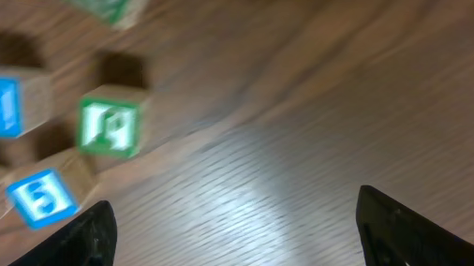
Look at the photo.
- finger-to-blue-topped block at column 40, row 196 gap: 0.125 meters
